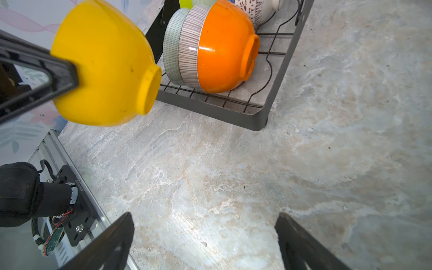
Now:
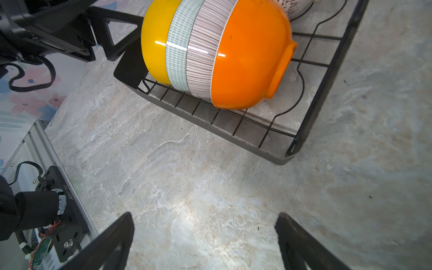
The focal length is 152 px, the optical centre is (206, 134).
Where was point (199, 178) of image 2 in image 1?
[194, 155]
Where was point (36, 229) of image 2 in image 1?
[48, 221]
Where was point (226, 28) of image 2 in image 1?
[203, 26]
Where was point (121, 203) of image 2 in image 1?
[127, 186]
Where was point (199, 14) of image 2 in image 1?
[185, 20]
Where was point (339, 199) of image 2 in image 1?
[306, 154]
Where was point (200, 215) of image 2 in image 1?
[196, 185]
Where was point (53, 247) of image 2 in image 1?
[65, 235]
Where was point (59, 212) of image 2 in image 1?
[71, 202]
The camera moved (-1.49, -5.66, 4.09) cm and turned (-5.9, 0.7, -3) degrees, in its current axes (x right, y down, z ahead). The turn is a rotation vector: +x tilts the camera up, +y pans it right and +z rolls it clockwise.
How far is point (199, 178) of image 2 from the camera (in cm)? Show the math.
In image 1: (194, 155)
Lens distortion: small
Without the rotation = (194, 155) rotated by (5.9, -0.7, 3) degrees = (192, 139)
Parallax in y = 139 - 178 = -39 px
Pixels from centre = 139 - 134 = 5 px
Depth = (focal length * move down - pixels from centre * move ahead) / parallax = (152 * (-5.66) - 5 * 4.09) / (-39) = (-860.32 - 20.45) / (-39) = -880.77 / (-39) = 22.6 cm
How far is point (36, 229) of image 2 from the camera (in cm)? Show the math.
In image 1: (48, 221)
Lens distortion: small, but non-square pixels can throw off triangulation
Depth by eye ≈ 33.1 cm
